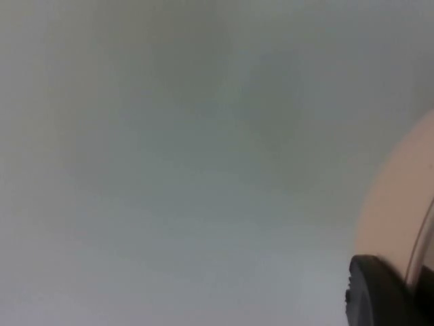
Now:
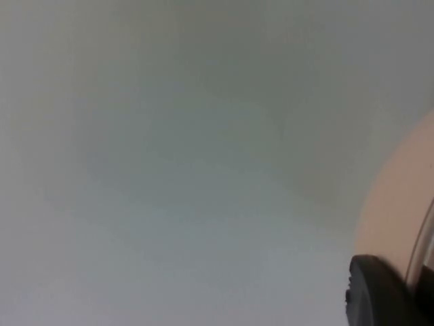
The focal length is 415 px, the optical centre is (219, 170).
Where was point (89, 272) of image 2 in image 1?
[79, 293]
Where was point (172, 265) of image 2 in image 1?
[159, 280]
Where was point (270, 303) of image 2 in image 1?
[254, 311]
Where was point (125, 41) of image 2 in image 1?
[105, 72]
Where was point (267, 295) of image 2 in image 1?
[251, 303]
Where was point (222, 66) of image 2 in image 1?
[196, 91]
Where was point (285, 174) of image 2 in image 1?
[260, 187]
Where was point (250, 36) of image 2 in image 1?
[220, 62]
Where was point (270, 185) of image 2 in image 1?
[247, 199]
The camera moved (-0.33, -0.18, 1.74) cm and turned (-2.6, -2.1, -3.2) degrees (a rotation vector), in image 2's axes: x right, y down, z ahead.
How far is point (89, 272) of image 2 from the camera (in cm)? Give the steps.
Same point in image 1: (79, 293)
Lens distortion: small
Without the rotation = (79, 293) rotated by (2.6, 2.1, 3.2) degrees = (91, 264)
Shift in y = 264 − 272 = -8 px, too small to triangulate
Estimated depth ≈ 27.0 cm
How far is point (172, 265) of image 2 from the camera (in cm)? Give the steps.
Same point in image 1: (159, 280)
Lens distortion: small
Without the rotation = (159, 280) rotated by (2.6, 2.1, 3.2) degrees = (170, 257)
Shift in y = 257 − 265 = -8 px, too small to triangulate
Estimated depth ≈ 26.4 cm
